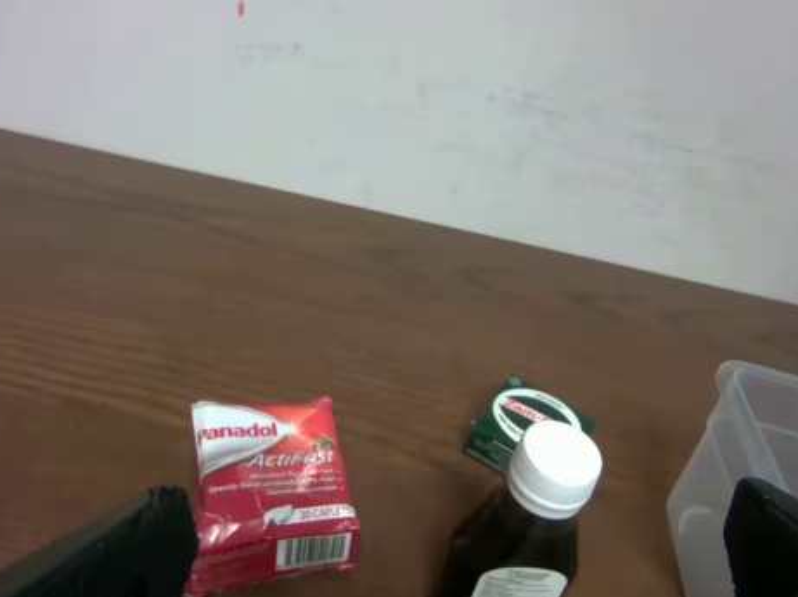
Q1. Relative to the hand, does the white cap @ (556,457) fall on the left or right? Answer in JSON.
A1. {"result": "right"}

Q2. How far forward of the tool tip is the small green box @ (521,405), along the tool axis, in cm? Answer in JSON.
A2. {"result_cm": 21.7}

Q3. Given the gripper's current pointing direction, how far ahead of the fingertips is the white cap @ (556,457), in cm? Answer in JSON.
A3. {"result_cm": 8.2}

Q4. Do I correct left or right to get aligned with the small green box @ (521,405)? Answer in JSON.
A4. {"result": "right"}

